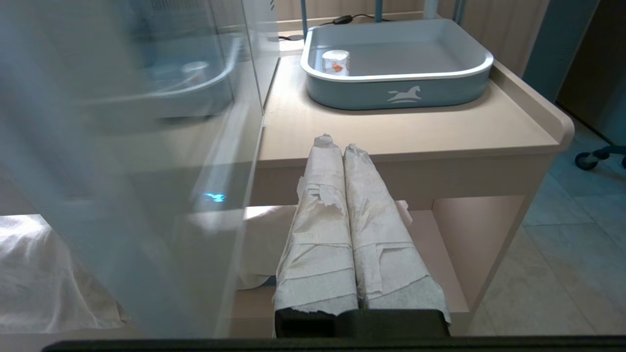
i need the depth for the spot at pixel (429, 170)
47.4 cm or so.

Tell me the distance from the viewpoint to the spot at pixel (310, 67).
61.4 cm from the camera.

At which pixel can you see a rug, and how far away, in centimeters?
There isn't a rug in this view.

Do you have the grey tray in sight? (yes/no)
Yes.

